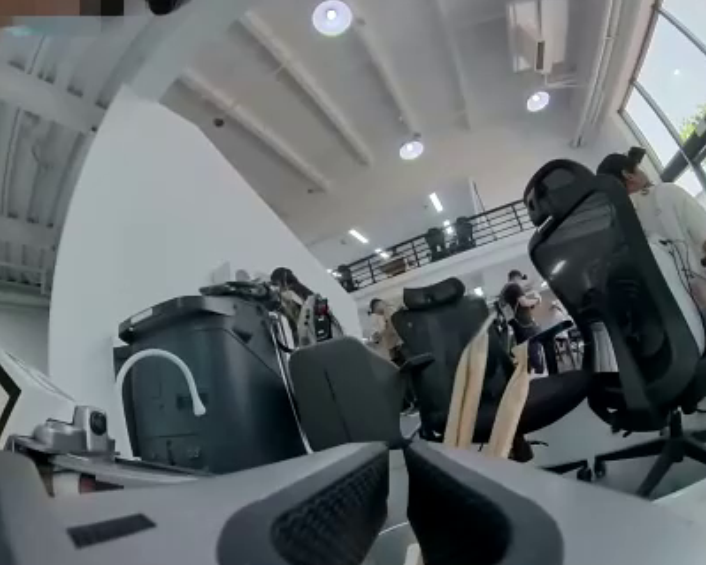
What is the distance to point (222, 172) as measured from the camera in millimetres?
2928

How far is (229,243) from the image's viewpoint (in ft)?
8.90

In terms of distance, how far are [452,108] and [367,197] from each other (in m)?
2.74

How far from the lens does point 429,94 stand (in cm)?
467.2

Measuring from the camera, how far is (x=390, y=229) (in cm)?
659.9

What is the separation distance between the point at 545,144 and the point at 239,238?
6.30 metres

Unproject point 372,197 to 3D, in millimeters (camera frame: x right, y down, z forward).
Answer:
(436, -2044, 6331)

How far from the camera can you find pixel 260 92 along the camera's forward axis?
449.3cm

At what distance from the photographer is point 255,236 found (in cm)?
310.4

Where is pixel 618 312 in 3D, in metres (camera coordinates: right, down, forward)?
(0.725, 0.067, 0.522)

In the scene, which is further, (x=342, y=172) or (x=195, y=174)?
(x=342, y=172)

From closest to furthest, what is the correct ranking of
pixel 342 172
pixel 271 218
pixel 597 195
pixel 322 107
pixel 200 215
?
pixel 597 195 < pixel 200 215 < pixel 271 218 < pixel 322 107 < pixel 342 172

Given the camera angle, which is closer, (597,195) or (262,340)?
(597,195)

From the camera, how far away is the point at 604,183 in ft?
1.61

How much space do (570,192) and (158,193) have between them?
279.3 cm

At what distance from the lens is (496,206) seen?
18.295ft

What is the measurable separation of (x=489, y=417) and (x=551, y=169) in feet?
2.52
